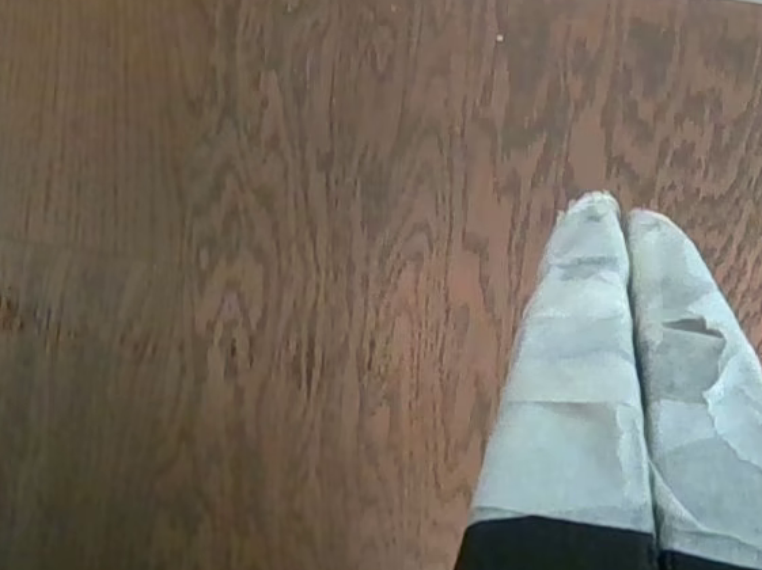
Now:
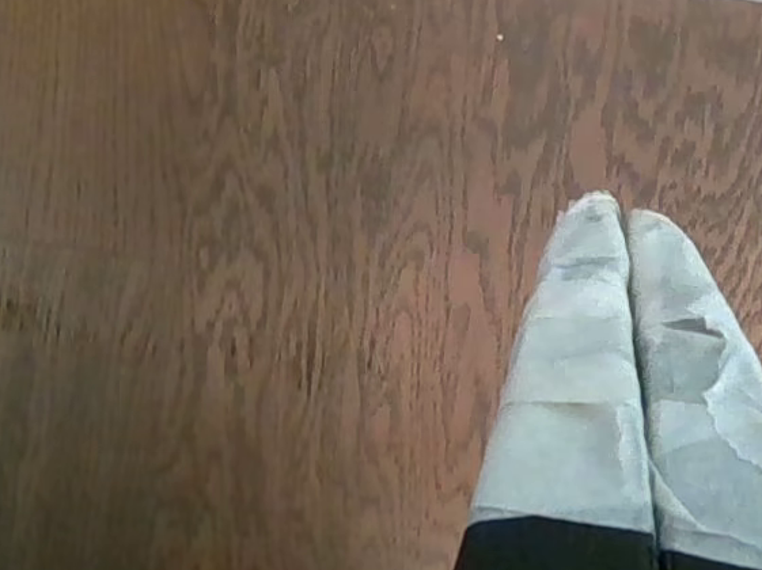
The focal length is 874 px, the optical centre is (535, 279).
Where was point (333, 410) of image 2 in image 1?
[332, 410]
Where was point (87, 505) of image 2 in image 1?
[87, 505]
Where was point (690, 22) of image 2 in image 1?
[689, 23]
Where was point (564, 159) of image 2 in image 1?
[563, 159]
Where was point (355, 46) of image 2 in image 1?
[354, 47]
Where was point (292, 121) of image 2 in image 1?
[292, 122]
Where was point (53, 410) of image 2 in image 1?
[53, 410]
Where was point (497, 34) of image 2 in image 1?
[497, 35]
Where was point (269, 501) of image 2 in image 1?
[269, 501]
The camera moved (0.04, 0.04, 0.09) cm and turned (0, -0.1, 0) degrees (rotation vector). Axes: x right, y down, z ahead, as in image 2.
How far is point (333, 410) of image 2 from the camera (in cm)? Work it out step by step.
In image 1: (332, 410)
Lens distortion: small
With the camera's turn undone = (332, 410) rotated by (0, 0.1, 0) degrees = (334, 410)
Shift in x = 334 − 333 = 1 px, too small to triangulate
Estimated depth ≈ 57.8 cm
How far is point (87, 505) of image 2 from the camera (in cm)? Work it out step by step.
In image 1: (87, 505)
Lens distortion: small
With the camera's turn undone = (87, 505) rotated by (0, 0.1, 0) degrees = (89, 505)
Shift in x = 89 − 87 = 2 px, too small to triangulate
Estimated depth ≈ 58.0 cm
